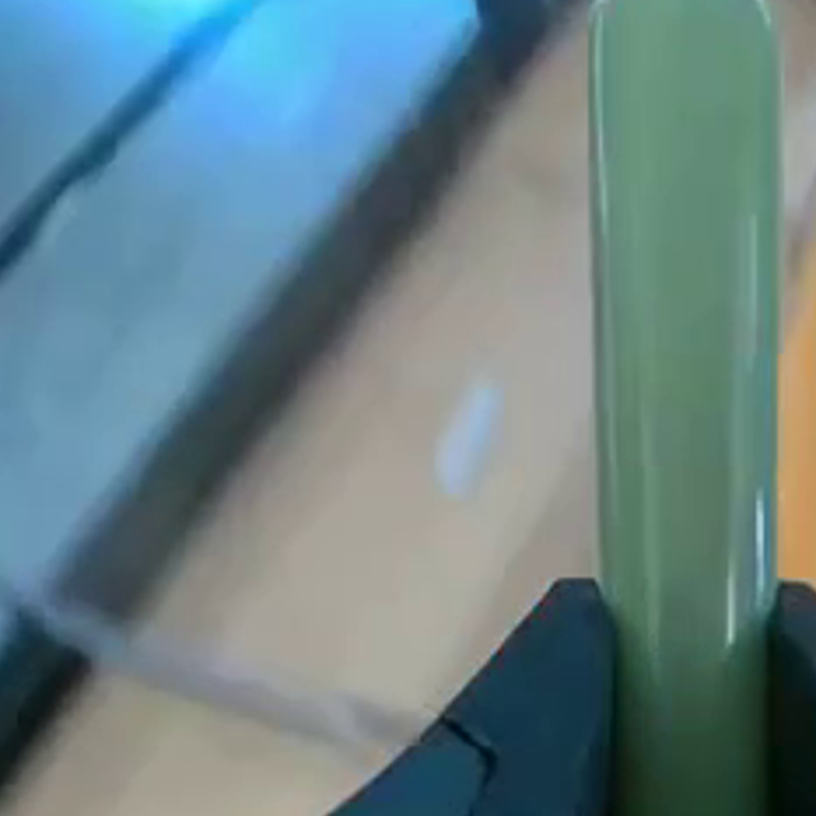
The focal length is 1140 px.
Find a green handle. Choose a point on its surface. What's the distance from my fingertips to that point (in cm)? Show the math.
Where the fingertips would meet: at (676, 633), depth ≈ 11.0 cm
Green handle: at (681, 22), depth ≈ 8.7 cm
Forward = object depth - fingertip depth = 8.7 - 11.0 = -2.3 cm
Right of the fingertips ≈ -0.2 cm
Down from the fingertips ≈ -5.1 cm
Total distance = sqrt(forward^2 + right^2 + down^2) = sqrt((-2.3)^2 + (-0.2)^2 + (-5.1)^2) = 5.6 cm
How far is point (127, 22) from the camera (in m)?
2.172
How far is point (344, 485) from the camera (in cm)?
36.0
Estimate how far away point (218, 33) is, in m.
2.106
